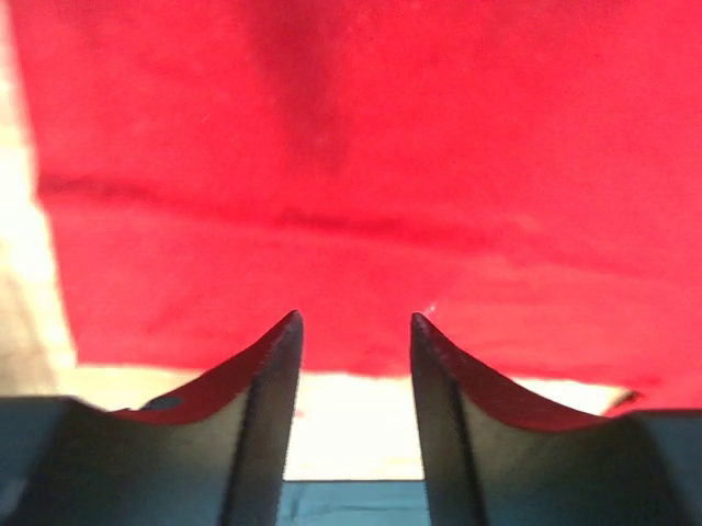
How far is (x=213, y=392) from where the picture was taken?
81mm

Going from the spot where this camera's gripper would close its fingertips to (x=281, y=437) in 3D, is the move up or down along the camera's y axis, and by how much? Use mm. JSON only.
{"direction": "down", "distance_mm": 25}

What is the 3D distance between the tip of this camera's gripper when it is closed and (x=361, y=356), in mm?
119

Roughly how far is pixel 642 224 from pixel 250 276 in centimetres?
19.3

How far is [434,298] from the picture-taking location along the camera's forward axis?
23.3 centimetres

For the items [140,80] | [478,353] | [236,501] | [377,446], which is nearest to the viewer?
[236,501]

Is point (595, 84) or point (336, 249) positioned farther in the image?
point (336, 249)

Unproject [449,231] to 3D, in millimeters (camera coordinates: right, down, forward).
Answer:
(42, -16, 200)

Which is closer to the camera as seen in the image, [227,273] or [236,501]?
[236,501]

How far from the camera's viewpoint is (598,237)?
0.211 metres

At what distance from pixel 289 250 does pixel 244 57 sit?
0.084 m

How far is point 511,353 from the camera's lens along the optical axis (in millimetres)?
277

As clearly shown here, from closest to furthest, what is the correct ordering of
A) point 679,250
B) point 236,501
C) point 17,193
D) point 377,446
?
point 236,501 < point 17,193 < point 679,250 < point 377,446

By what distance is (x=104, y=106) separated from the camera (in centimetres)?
14.5

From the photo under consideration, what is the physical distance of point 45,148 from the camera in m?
0.153

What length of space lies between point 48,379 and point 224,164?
186mm

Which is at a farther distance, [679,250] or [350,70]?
[679,250]

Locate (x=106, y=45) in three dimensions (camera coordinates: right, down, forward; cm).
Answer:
(-8.0, -7.0, 13.4)

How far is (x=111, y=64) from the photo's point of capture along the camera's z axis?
0.450 ft

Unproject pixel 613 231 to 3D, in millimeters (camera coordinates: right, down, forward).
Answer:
(126, -17, 209)

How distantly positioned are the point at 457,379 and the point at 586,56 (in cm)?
13.0

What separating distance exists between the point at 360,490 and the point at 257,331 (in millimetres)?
253

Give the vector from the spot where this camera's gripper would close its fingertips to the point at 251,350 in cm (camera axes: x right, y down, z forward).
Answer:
(-2.6, 0.1, -4.2)

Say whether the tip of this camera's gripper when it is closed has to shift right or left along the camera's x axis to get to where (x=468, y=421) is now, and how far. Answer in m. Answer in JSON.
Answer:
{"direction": "right", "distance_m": 0.021}

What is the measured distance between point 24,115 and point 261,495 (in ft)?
0.492

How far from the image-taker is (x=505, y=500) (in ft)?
0.194

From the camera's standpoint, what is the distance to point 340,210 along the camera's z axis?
18.6cm
